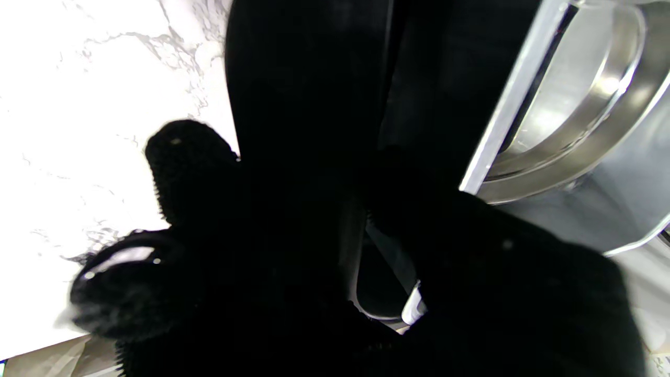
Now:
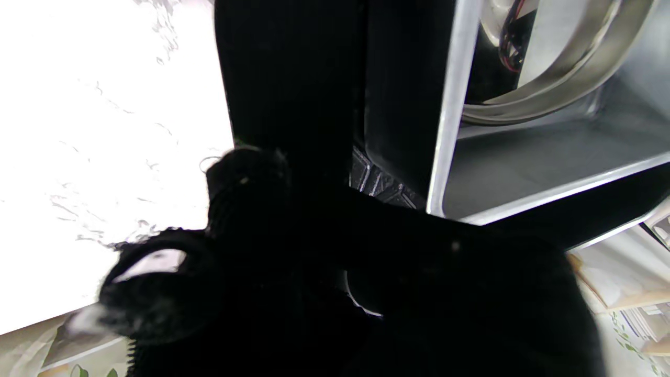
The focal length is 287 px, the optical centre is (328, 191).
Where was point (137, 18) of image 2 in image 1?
[172, 82]
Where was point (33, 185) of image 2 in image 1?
[72, 223]
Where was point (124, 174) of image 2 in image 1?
[154, 212]
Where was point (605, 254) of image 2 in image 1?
[649, 291]
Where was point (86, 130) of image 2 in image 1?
[122, 175]
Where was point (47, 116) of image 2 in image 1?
[89, 165]
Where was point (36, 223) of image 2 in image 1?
[73, 254]
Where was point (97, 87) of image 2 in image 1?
[134, 140]
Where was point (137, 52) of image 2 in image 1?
[171, 109]
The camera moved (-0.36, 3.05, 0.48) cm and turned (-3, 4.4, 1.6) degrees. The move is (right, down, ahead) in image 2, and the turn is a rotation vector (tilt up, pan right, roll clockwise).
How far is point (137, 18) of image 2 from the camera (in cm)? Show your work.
In image 1: (172, 82)
Lens distortion: small
Corrected for the turn = (172, 82) rotated by (3, -4.4, -1.6) degrees = (135, 64)
Disparity in y = 64 - 18 = 46 px
Pixels from centre = 64 - 191 = -127 px
Depth = (focal length * move down - pixels from centre * move ahead) / disparity = (287 * 3.05 - (-127) * 0.48) / 46 = (875.35 - (-60.96)) / 46 = 936.31 / 46 = 20.4 cm
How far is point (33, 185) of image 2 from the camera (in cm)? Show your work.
In image 1: (72, 223)
Lens distortion: small
Corrected for the turn = (72, 223) rotated by (3, -4.4, -1.6) degrees = (32, 218)
Disparity in y = 218 - 185 = 33 px
Pixels from centre = 218 - 191 = 27 px
Depth = (focal length * move down - pixels from centre * move ahead) / disparity = (287 * 3.05 - 27 * 0.48) / 33 = (875.35 - 12.96) / 33 = 862.39 / 33 = 26.1 cm
